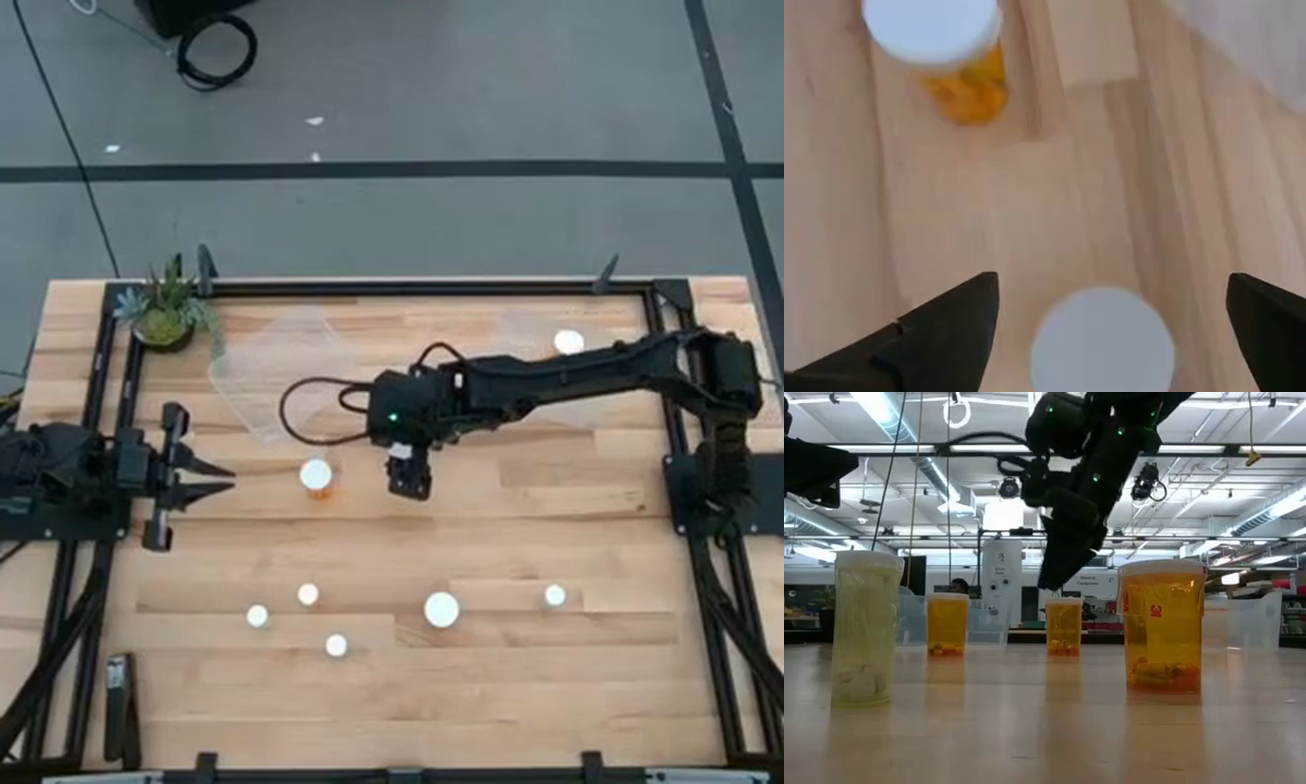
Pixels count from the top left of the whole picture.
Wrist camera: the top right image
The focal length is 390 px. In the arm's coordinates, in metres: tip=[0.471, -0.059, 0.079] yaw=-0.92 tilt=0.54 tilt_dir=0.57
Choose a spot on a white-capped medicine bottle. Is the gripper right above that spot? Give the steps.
White-capped medicine bottle: pixel (1101, 358)
Where the gripper would land: (1112, 288)
Error right in the image ~ -0.004 m
Error up in the image ~ -0.021 m
Image right, in the arm's axes = (cos(yaw), sin(yaw)) = (cos(-0.92), sin(-0.92)) = (0.606, -0.796)
Image up, in the arm's axes = (-sin(yaw), cos(yaw)) = (0.796, 0.606)
Move = error right * image right + error up * image up = -0.004 * (0.606, -0.796) + (-0.021) * (0.796, 0.606) = (-0.019, -0.010) m
Target = tip + move = (0.471, -0.059) + (-0.019, -0.010) = (0.452, -0.069) m
Length of the move = sqrt((-0.019)**2 + (-0.010)**2) = 0.021 m
Lined up (within 0.02 m)? 0.021 >= 0.02, so no
